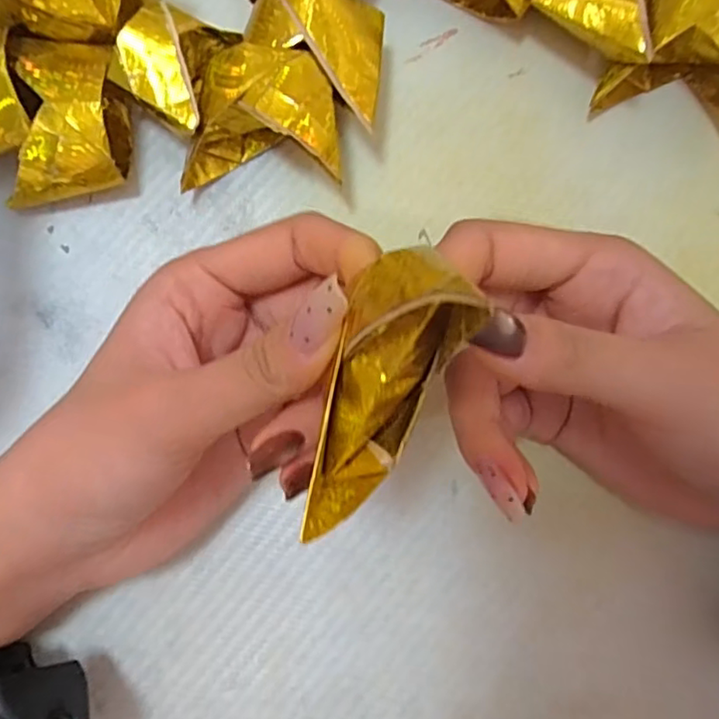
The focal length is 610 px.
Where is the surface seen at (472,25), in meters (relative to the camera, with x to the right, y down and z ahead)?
(0.045, -0.132, 0.241)

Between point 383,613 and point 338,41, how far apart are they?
202mm

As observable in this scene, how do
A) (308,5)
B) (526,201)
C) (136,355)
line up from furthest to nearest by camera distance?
1. (526,201)
2. (308,5)
3. (136,355)

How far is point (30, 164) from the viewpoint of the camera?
21.1cm

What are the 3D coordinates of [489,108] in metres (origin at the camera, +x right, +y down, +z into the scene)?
(0.050, -0.097, 0.237)

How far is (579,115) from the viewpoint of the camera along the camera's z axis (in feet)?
0.78

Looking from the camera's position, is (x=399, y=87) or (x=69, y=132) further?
(x=399, y=87)

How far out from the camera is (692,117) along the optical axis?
0.779 ft

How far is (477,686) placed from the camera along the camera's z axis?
8.43 inches

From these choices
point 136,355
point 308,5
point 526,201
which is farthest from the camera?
point 526,201

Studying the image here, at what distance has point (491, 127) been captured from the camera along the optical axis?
9.27 inches

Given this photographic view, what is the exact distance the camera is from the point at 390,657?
0.704 ft

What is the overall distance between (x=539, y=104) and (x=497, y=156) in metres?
0.03

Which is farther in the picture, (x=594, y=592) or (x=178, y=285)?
(x=594, y=592)

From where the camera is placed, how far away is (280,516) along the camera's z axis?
0.22 m

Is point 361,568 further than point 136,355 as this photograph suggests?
Yes

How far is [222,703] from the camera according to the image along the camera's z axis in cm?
21.3

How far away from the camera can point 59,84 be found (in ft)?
0.69

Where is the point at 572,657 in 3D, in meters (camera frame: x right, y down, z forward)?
(0.076, 0.105, 0.216)

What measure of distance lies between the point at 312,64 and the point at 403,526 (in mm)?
165

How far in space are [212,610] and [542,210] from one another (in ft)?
0.63

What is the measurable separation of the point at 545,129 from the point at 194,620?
0.736 feet
